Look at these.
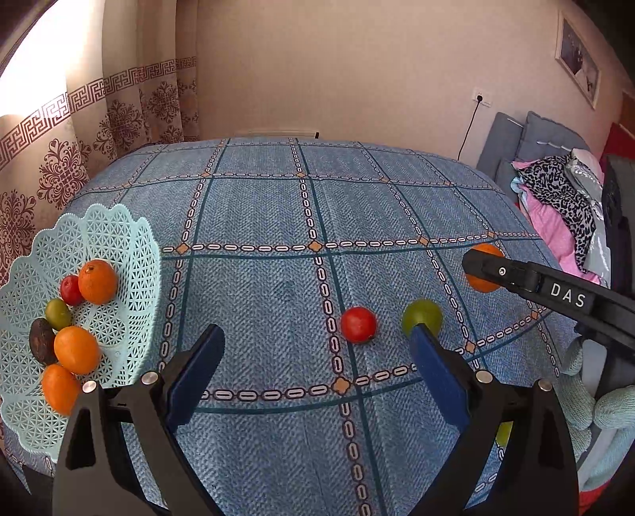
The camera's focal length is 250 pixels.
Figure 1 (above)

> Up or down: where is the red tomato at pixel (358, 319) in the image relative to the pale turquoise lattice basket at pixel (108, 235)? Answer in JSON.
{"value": "down"}
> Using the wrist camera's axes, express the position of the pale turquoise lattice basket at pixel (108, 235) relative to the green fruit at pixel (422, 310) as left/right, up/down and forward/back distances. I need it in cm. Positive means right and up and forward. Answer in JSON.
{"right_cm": -27.1, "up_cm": 6.1, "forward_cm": -0.2}
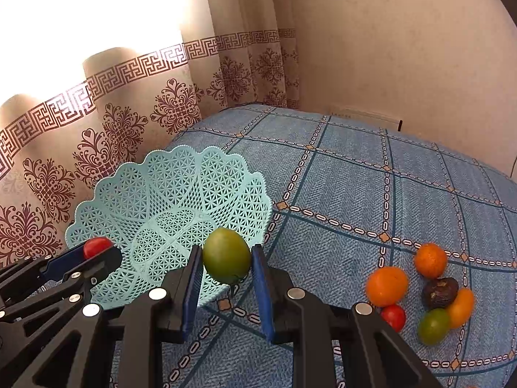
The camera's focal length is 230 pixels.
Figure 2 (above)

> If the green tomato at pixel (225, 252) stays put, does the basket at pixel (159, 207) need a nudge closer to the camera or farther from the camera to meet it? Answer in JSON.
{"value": "closer"}
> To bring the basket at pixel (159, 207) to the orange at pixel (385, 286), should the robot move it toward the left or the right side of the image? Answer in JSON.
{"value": "right"}
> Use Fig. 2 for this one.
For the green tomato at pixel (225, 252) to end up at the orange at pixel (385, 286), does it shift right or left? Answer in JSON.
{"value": "right"}
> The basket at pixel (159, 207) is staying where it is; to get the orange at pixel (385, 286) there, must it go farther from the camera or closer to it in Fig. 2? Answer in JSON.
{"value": "farther"}
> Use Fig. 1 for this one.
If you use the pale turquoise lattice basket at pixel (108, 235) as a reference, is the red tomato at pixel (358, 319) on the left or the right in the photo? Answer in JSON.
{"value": "right"}
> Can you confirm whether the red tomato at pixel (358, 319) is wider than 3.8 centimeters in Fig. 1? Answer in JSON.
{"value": false}
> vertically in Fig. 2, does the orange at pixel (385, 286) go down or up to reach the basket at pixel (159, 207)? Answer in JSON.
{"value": "up"}
